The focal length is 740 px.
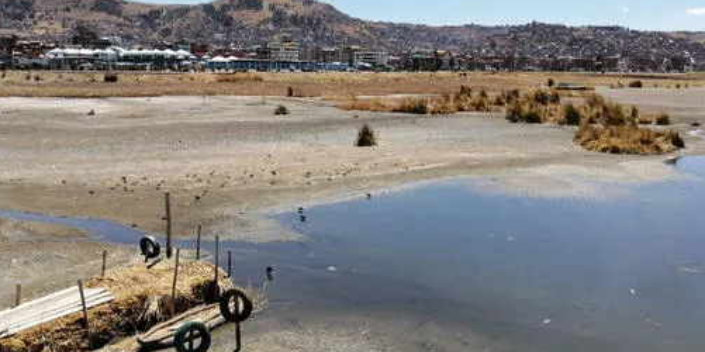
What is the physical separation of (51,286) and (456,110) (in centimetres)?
3767

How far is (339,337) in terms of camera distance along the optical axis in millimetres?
10234

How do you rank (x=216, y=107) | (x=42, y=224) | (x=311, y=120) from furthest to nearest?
(x=216, y=107) → (x=311, y=120) → (x=42, y=224)

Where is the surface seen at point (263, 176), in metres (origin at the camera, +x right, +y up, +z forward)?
(-2.65, -0.02, 22.17)

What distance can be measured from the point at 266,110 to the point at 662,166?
24867mm

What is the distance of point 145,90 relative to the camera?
61525 millimetres

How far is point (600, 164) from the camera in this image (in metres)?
26.5

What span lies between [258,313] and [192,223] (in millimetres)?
5992

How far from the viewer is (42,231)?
1574 cm

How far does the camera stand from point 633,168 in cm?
2588

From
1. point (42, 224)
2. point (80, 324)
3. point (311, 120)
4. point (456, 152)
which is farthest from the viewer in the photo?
point (311, 120)

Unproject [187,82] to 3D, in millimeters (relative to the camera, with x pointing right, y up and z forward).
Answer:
(-16921, 9619, 76173)

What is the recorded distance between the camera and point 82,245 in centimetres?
1462

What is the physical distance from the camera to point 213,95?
58515 mm

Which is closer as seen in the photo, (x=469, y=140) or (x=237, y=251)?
(x=237, y=251)

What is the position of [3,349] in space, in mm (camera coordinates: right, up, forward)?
(-4095, -2038, 8736)

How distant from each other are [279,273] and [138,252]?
2.88 meters

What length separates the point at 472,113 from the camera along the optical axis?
46.2 metres

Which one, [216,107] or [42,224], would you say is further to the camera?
[216,107]

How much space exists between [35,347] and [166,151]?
18.7 meters

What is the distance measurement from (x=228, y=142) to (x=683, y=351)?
2246cm

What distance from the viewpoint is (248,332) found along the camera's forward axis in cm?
1040

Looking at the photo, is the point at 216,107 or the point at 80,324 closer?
the point at 80,324
